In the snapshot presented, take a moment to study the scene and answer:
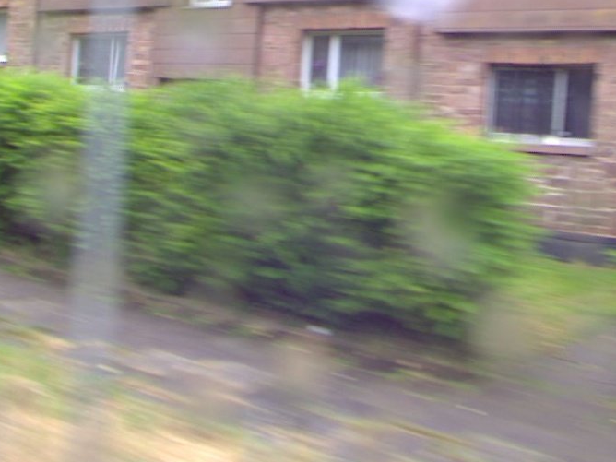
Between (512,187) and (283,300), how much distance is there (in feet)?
6.38

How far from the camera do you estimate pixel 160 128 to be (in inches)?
282

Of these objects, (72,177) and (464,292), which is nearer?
(464,292)

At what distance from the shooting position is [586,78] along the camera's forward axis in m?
13.8

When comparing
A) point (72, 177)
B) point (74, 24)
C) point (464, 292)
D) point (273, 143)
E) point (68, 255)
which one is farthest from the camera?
point (74, 24)

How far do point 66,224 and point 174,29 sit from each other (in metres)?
10.1

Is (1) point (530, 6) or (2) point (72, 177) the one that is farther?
(1) point (530, 6)

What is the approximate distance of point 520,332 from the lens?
739 centimetres

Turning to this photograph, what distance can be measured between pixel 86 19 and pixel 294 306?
1390 cm

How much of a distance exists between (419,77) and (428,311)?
908 centimetres

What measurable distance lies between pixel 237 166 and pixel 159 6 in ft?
38.7

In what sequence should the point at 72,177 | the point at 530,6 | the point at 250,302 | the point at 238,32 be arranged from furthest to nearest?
the point at 238,32, the point at 530,6, the point at 72,177, the point at 250,302

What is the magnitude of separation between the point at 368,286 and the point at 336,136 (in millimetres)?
1049

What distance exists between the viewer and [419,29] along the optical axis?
14588 mm

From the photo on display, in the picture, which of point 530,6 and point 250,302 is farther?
point 530,6

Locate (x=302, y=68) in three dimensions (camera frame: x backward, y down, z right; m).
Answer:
(-16.17, -2.80, -0.09)

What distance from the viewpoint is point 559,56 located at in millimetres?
13440

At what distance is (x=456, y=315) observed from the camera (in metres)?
6.13

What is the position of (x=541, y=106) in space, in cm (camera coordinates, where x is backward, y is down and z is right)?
(-1387, -186, 363)

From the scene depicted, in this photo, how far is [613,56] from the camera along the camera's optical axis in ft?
42.7

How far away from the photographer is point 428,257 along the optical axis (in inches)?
244

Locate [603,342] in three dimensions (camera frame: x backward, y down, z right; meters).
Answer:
(-7.67, 0.91, 2.50)

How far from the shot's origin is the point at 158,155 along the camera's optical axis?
721 centimetres
